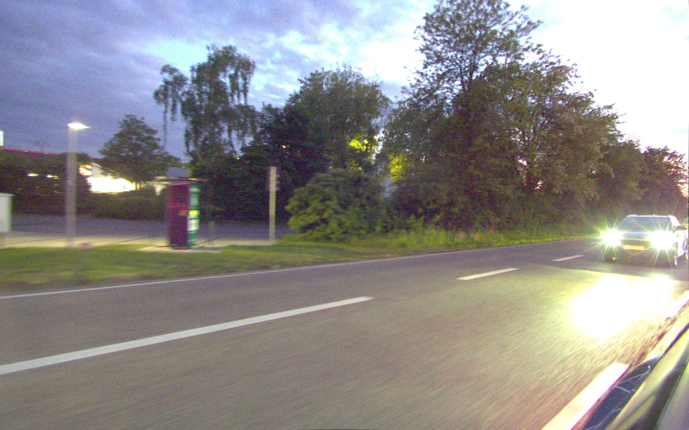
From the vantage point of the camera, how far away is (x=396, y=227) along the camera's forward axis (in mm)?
18640

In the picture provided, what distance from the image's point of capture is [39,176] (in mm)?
27359

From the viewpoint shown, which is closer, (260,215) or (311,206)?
(311,206)

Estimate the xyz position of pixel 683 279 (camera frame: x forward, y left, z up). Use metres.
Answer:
(8.53, -8.22, -1.58)

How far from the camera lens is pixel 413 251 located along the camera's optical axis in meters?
14.1

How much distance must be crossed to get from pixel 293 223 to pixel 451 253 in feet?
23.4

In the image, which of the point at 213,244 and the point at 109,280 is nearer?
the point at 109,280

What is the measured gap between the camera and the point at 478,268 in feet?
32.8

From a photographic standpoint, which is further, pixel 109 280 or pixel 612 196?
pixel 612 196

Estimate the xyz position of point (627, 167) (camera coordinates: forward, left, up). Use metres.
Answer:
(40.72, -32.85, 4.72)

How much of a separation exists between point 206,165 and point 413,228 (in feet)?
59.4

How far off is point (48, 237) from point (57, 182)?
1705 cm

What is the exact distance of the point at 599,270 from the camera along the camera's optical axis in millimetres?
9801

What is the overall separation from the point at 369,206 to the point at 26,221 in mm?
22503

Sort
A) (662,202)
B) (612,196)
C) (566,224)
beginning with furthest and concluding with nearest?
(662,202) → (612,196) → (566,224)

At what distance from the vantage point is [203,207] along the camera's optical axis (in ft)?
92.8

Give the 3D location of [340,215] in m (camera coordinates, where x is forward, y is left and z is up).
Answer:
(16.81, -0.04, -0.21)

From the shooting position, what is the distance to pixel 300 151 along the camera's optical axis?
100 ft

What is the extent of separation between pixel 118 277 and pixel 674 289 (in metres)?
11.4

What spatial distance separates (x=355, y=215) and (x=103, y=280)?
1158cm

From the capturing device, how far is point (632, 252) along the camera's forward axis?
11576 mm

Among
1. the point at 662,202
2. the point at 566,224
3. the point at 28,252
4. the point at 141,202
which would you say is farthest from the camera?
the point at 662,202

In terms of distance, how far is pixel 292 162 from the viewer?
30.0m
